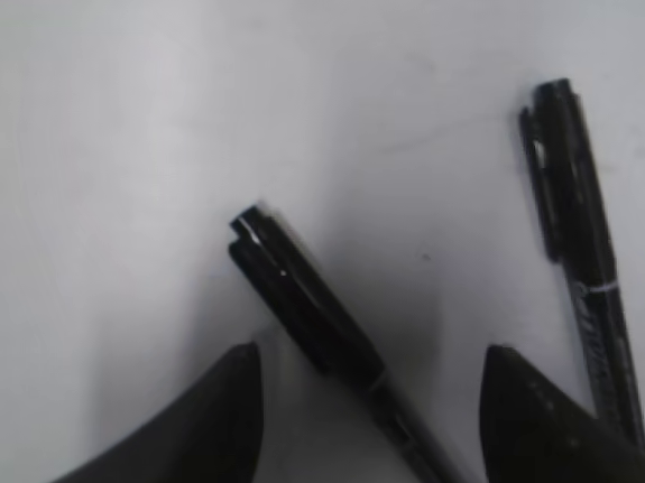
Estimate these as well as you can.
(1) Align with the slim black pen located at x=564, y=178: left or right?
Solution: The slim black pen located at x=564, y=178? right.
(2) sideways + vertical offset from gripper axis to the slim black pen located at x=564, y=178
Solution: It's 4.6 centimeters to the right and 3.9 centimeters up in the gripper's frame.
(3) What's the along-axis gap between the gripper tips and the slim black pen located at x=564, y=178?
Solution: About 2.7 centimeters, forward only.
